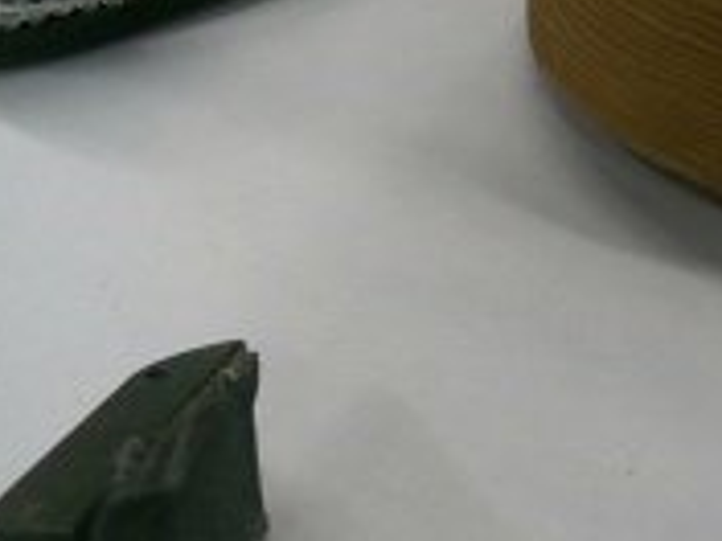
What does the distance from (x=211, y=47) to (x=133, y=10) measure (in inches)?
0.58

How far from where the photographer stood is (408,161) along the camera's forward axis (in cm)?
13.6

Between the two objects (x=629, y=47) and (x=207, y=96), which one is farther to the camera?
(x=207, y=96)

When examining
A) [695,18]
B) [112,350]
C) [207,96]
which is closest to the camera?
[695,18]

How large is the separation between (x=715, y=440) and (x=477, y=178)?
0.053 meters

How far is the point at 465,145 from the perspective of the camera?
5.40 inches

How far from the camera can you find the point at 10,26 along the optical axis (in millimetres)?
156

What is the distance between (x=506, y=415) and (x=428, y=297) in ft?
0.069

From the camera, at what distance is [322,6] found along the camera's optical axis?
16.3 centimetres

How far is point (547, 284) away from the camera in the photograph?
119 mm

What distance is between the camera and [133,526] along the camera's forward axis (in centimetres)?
6.7

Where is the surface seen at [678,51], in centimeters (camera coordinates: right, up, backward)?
(3.8, 2.6, -10.3)

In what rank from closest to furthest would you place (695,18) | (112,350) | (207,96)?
(695,18), (112,350), (207,96)

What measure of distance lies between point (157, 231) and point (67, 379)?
0.025 m

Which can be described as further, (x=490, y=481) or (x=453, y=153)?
(x=453, y=153)

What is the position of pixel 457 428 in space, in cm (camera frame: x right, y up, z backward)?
(1.2, -1.9, -10.7)

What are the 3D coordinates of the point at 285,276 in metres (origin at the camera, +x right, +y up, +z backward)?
(-0.010, -0.001, -0.126)

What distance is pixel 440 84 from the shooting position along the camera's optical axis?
0.146m

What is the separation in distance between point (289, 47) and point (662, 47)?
0.071 m

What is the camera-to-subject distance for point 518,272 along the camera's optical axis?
0.121 metres

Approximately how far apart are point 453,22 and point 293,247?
0.175ft

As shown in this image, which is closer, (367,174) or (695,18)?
(695,18)

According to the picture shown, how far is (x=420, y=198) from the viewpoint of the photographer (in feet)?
0.432
